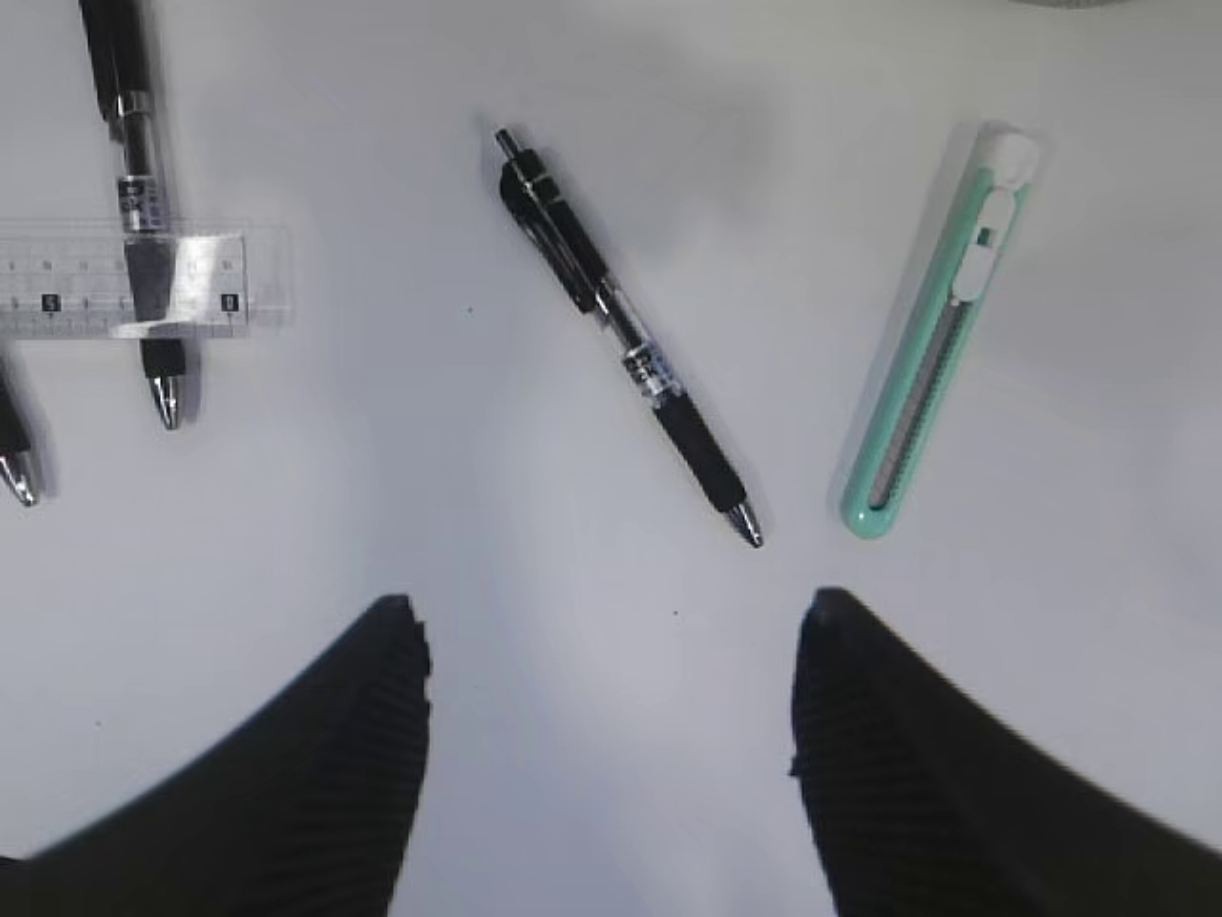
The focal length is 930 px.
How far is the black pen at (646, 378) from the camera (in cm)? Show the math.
True span ≈ 14.7 cm
Edges: (493, 133), (752, 547)
Span in the image = √((752 − 493)² + (547 − 133)²) = 488 px
Distance = focal length × true span ÷ span in the image = 930 × 14.7 ÷ 488 = 28.0 cm
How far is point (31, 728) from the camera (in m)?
0.297
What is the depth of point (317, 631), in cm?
29.6
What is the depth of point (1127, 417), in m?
0.296
